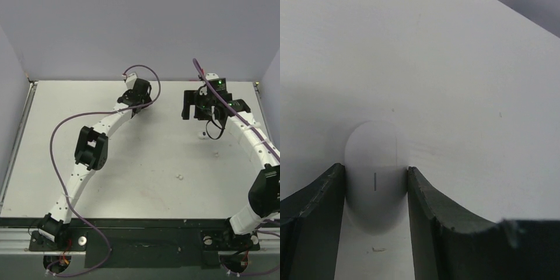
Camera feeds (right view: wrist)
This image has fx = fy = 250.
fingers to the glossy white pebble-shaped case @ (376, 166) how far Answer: 1.2 cm
